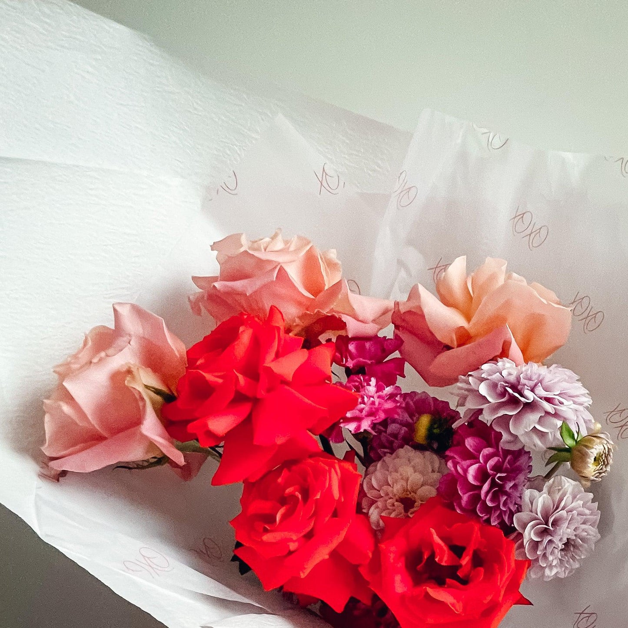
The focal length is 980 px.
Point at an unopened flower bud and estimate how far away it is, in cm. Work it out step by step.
Position in the image: (592, 457)
Edges: (582, 485), (600, 426)
Size in the image = sqrt((600 - 582)**2 + (485 - 426)**2) = 62 px
Real size ~ 2.9 cm
Distance from the camera = focal length * real size / size in the image = 980 * 2.9 / 62 = 45.8 cm
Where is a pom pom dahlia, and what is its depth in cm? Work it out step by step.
Position in the image: (526, 402)
Edges: (457, 388), (590, 414)
Size in the image = sqrt((590 - 457)**2 + (414 - 388)**2) = 136 px
Real size ~ 6.3 cm
Distance from the camera = focal length * real size / size in the image = 980 * 6.3 / 136 = 45.4 cm
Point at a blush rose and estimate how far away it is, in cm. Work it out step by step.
Position in the image: (286, 287)
Edges: (192, 278), (390, 312)
Size in the image = sqrt((390 - 192)**2 + (312 - 278)**2) = 201 px
Real size ~ 10.5 cm
Distance from the camera = focal length * real size / size in the image = 980 * 10.5 / 201 = 51.2 cm
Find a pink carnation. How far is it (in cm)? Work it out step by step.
Position in the image: (368, 406)
Edges: (332, 440), (396, 385)
Size in the image = sqrt((396 - 332)**2 + (440 - 385)**2) = 84 px
Real size ~ 4.1 cm
Distance from the camera = focal length * real size / size in the image = 980 * 4.1 / 84 = 47.8 cm
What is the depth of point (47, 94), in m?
0.525
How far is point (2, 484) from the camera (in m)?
0.478
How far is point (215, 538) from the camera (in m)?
0.551
